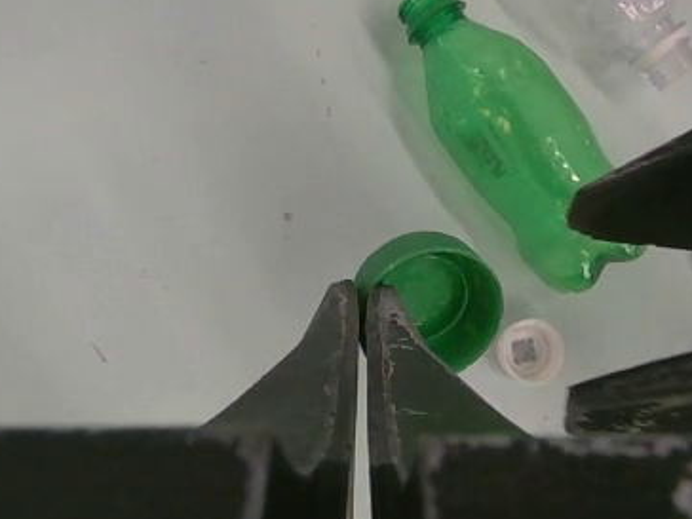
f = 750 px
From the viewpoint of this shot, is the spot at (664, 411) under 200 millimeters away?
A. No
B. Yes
B.
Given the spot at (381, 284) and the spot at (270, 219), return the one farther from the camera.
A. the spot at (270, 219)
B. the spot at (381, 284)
A.
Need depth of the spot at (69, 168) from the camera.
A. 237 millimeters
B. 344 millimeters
B.
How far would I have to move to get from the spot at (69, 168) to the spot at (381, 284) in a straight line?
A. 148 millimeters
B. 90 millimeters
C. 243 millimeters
C.
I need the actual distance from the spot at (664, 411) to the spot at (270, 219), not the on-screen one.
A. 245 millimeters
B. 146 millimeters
A.
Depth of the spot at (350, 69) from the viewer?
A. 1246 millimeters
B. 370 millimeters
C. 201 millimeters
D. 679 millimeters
B.
